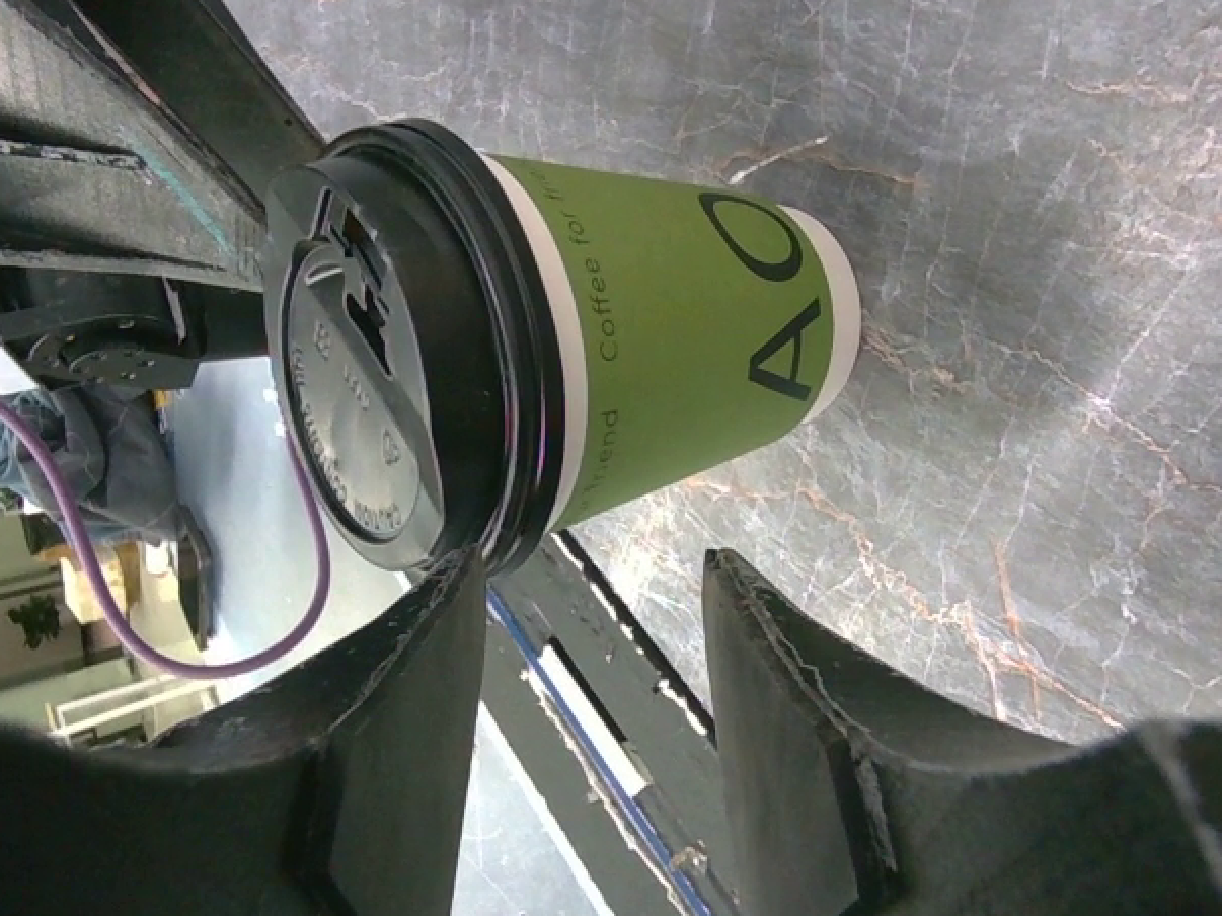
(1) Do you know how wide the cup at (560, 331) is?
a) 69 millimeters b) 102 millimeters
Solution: a) 69 millimeters
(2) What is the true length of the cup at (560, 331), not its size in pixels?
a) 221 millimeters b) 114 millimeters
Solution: b) 114 millimeters
